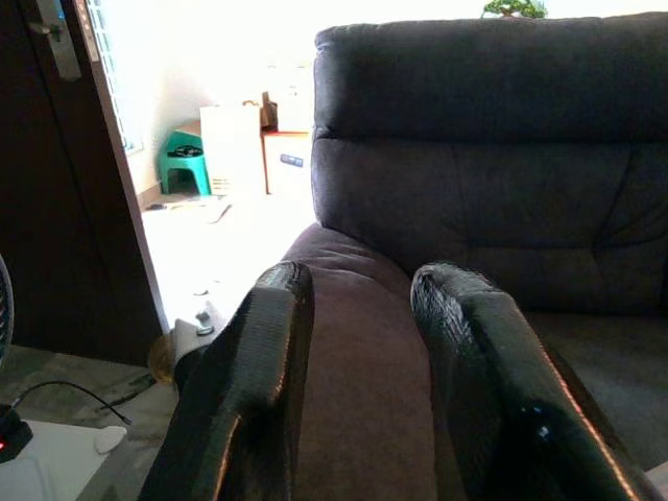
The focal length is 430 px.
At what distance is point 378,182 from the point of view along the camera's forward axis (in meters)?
0.776

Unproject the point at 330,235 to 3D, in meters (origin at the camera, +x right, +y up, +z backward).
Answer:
(-0.018, 0.022, -0.802)

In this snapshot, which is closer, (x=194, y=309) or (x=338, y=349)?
(x=338, y=349)

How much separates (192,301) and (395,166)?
2.340 ft

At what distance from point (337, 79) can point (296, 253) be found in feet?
1.093

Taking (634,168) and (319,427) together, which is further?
(634,168)

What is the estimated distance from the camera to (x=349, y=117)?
0.793 meters

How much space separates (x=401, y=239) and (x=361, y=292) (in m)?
0.183

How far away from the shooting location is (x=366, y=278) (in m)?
0.684

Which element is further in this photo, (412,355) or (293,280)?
(412,355)

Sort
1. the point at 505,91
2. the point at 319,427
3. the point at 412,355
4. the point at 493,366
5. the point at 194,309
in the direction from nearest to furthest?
the point at 493,366 → the point at 319,427 → the point at 412,355 → the point at 505,91 → the point at 194,309

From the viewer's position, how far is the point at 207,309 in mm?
1107

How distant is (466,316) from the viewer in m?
0.069

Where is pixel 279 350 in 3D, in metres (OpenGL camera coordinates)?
(-0.009, -0.015, -0.063)

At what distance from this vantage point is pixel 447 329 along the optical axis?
0.078 m

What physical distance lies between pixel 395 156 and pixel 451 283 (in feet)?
2.380

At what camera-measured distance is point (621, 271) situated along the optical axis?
0.788 meters

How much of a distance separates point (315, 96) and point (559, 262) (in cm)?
56.5

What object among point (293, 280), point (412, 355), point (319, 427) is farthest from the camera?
point (412, 355)

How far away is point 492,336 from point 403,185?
722 millimetres

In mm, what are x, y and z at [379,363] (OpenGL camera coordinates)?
(47, -139, -502)

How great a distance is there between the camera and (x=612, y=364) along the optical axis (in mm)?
641

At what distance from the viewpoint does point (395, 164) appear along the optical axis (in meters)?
0.778
